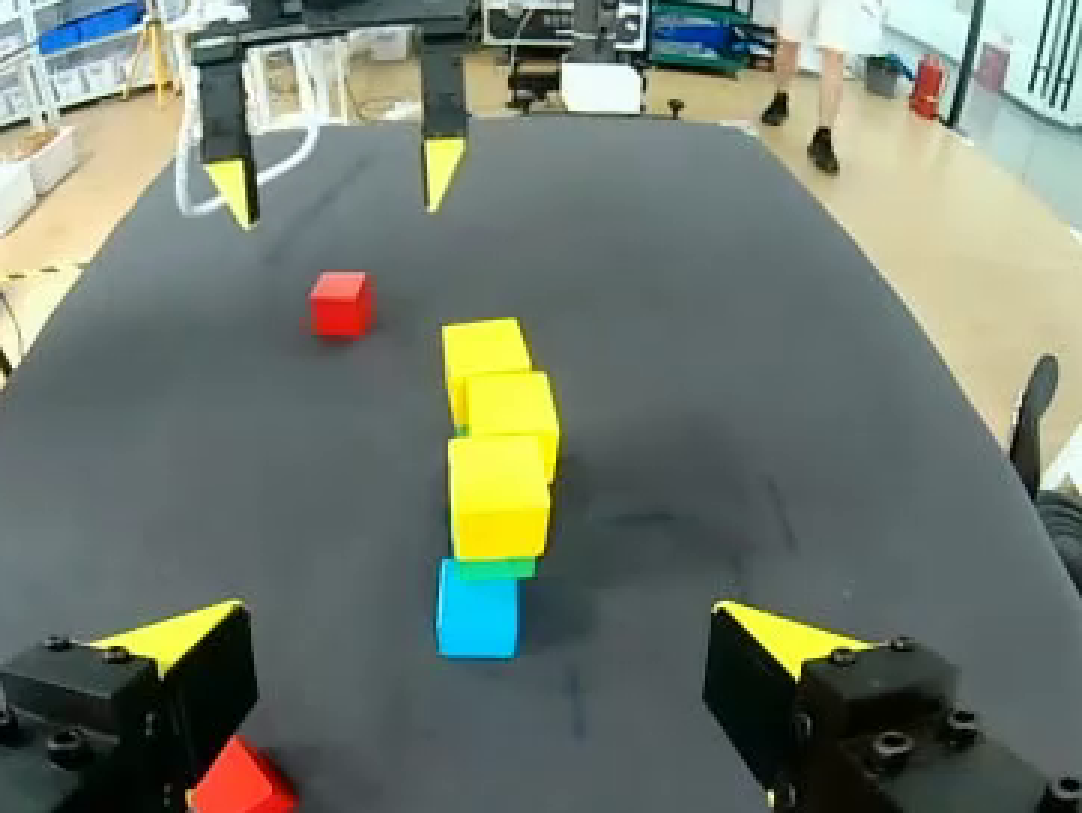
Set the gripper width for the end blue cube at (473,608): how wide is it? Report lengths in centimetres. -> It measures about 2.9 cm.
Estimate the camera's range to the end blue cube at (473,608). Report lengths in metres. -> It's 0.229 m away.
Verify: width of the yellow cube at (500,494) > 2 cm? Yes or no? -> yes
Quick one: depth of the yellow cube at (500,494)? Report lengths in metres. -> About 0.193 m.
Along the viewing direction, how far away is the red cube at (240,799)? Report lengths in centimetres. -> I'd say 16.7 cm.
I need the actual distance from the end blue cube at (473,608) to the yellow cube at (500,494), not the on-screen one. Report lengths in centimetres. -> It's about 6.2 cm.
